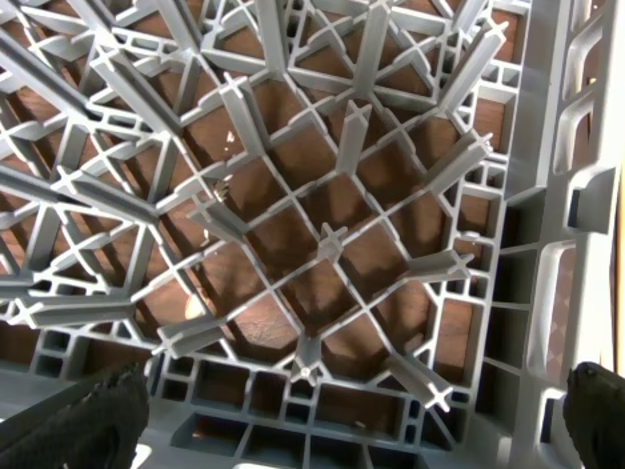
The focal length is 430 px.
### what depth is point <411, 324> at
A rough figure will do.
26cm or so.

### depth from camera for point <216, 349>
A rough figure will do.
Depth: 25cm.

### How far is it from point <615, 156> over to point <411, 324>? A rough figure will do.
Roughly 14cm in a straight line.

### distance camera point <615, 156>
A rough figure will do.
Depth: 17cm.

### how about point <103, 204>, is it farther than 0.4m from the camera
No

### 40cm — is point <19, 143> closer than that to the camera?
Yes

